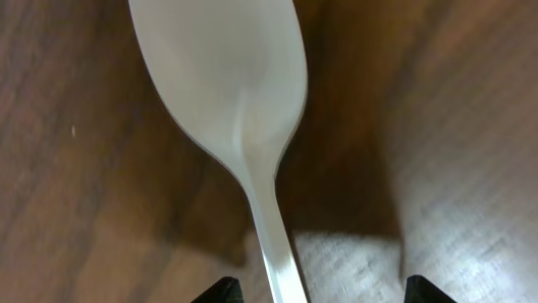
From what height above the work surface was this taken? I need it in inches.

About 3.6in

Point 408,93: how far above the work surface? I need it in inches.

About 0.0in

